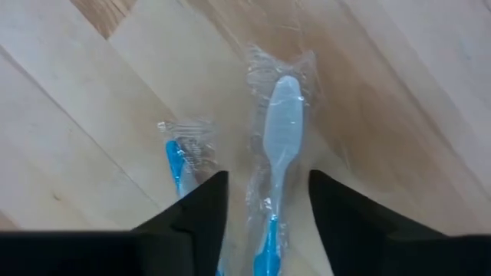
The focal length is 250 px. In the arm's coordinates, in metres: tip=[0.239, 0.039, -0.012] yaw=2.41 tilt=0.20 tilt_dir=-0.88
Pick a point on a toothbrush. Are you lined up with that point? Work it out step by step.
Toothbrush: pixel (284, 126)
Spot straight below the gripper: (269, 181)
Gap right in the image ≈ 0.006 m
Gap up in the image ≈ 0.027 m
Image right, in the arm's axes = (cos(yaw), sin(yaw)) = (cos(2.41), sin(2.41)) = (-0.744, 0.668)
Image up, in the arm's axes = (-sin(yaw), cos(yaw)) = (-0.668, -0.744)
Move = gap right × image right + gap up × image up = 0.006 × (-0.744, 0.668) + 0.027 × (-0.668, -0.744) = (-0.022, -0.016) m
Goal = tip + move = (0.239, 0.039) + (-0.022, -0.016) = (0.217, 0.023) m
Length of the move = √((-0.022)² + (-0.016)²) = 0.027 m
Lined up (within 0.02 m)? 0.027 ≥ 0.02, so no
